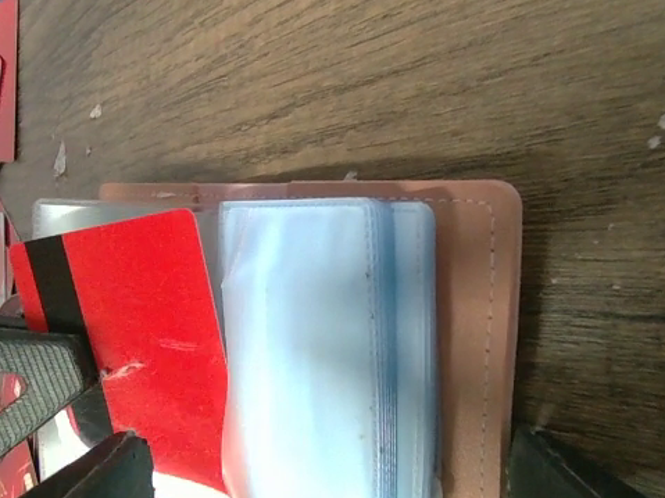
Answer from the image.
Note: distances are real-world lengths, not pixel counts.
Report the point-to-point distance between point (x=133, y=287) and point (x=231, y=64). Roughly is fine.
68 mm
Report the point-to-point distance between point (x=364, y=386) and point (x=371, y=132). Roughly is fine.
55 mm
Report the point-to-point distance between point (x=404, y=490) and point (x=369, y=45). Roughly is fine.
93 mm
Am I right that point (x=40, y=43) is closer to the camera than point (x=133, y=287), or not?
nope
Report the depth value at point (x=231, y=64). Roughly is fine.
155 mm
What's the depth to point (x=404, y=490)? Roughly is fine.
100 mm
